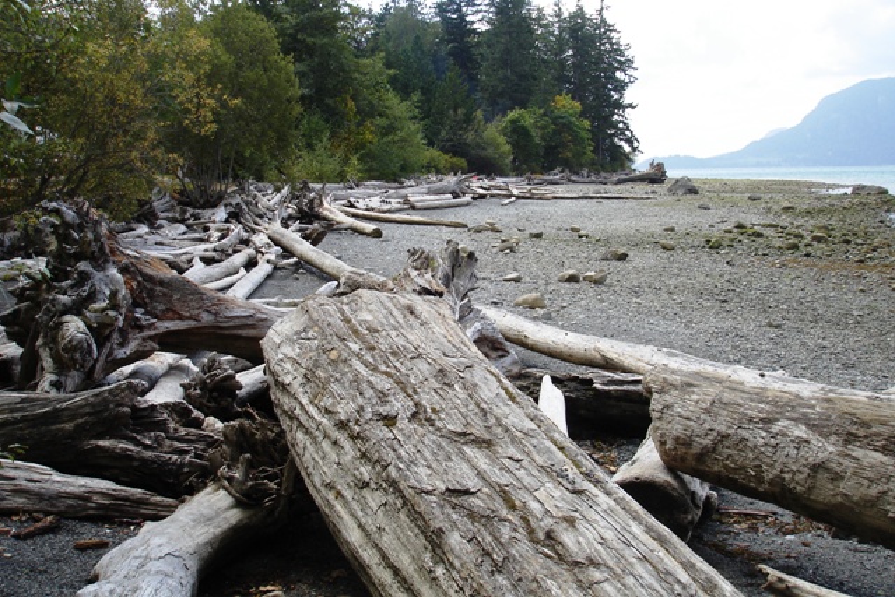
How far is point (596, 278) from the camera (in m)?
10.07
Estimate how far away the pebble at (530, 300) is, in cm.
828.1
